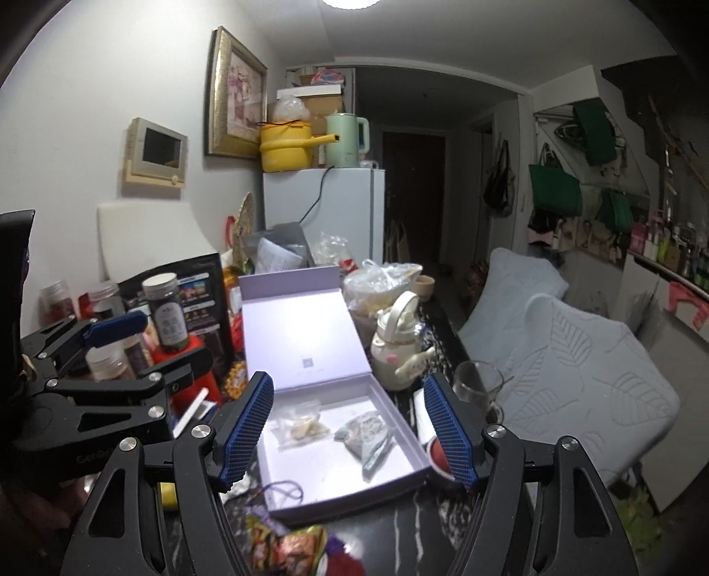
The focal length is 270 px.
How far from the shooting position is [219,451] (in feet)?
0.208

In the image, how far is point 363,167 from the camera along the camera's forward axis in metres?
1.051

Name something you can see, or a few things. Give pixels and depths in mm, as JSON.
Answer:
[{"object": "open lavender box", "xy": [328, 481], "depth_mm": 336}, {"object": "patterned soft pouch", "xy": [368, 437], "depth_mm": 372}]

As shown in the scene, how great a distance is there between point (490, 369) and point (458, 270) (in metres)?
3.259

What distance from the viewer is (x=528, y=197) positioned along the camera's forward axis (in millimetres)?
1530

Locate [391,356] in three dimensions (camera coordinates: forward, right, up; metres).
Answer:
(0.478, 0.075, -0.096)

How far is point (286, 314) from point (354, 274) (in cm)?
18.4

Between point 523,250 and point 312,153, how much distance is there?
5.231 ft

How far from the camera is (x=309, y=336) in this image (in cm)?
52.6

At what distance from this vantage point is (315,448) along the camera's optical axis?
1.290 ft

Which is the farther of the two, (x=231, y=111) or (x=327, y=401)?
(x=231, y=111)

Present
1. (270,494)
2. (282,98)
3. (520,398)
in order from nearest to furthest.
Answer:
(270,494), (520,398), (282,98)

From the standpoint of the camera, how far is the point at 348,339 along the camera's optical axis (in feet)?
1.748

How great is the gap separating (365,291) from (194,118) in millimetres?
733

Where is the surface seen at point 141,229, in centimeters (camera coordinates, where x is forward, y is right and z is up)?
(46.7, -46.8, 16.4)

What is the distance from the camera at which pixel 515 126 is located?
1449mm

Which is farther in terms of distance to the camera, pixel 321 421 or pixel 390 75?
pixel 390 75

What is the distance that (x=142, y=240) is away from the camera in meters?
0.468
